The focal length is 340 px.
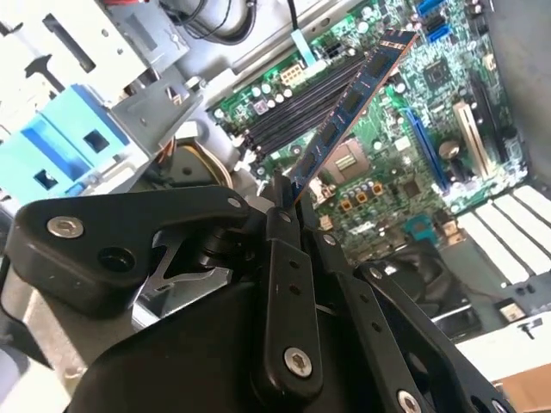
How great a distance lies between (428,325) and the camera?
0.099 m

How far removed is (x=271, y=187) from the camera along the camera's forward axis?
0.488ft

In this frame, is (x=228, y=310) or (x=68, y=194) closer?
(x=228, y=310)

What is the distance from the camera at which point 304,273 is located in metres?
0.090

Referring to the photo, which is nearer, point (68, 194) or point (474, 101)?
point (68, 194)

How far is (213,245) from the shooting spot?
4.27 inches

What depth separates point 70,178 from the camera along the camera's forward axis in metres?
0.197

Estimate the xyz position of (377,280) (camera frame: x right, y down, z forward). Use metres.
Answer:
(0.033, 0.024, 0.110)

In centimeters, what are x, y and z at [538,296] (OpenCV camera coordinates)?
(21.1, 7.3, 27.0)

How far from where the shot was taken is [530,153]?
0.340m

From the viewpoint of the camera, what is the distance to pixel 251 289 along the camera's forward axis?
0.086 meters

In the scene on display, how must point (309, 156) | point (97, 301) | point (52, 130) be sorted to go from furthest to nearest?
point (52, 130) > point (309, 156) > point (97, 301)

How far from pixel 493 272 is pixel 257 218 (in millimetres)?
287

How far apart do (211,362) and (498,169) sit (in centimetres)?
39.1

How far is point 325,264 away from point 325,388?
4.3 cm

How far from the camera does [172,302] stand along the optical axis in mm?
277

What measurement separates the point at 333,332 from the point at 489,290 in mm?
276

